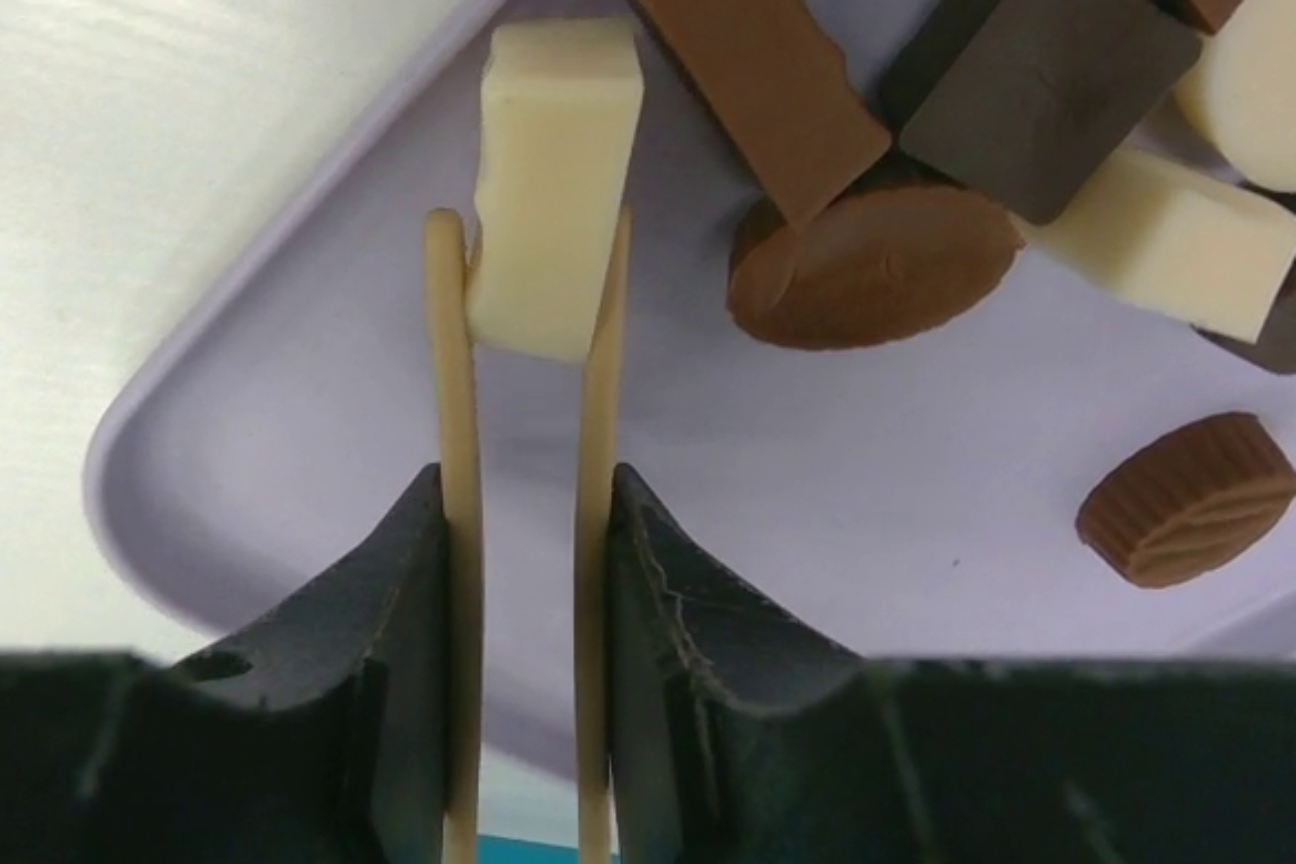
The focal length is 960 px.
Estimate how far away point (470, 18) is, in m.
0.104
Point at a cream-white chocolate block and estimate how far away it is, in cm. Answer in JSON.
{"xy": [561, 91], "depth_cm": 9.6}
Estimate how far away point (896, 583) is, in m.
0.192
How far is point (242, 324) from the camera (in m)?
0.137
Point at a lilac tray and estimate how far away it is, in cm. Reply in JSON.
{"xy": [880, 475], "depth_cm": 17.2}
